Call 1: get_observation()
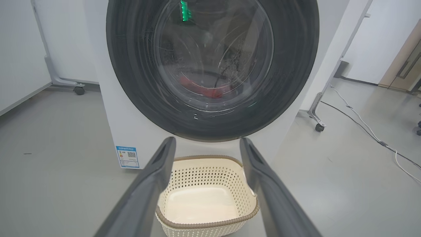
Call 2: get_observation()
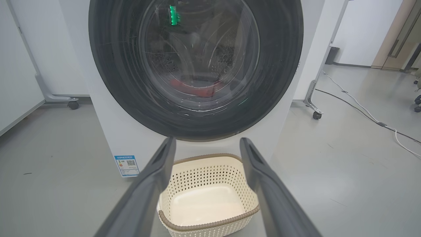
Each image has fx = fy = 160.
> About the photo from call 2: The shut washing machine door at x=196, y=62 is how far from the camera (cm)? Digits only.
45.4
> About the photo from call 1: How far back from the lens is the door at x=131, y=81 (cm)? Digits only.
38.2
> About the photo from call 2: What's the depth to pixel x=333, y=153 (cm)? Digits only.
79.4
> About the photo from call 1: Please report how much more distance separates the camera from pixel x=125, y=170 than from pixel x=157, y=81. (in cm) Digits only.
18.1
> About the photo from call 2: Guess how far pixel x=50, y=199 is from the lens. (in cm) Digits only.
49.9
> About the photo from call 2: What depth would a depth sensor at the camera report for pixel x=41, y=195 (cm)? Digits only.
50.8
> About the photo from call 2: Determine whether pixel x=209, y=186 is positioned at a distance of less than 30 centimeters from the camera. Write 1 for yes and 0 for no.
0
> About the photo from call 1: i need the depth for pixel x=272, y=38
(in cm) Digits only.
37.7
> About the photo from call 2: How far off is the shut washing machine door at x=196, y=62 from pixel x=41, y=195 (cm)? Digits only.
67.5
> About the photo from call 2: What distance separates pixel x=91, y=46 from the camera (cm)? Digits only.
32.2
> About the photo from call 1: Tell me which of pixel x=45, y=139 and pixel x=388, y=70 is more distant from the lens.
pixel x=388, y=70
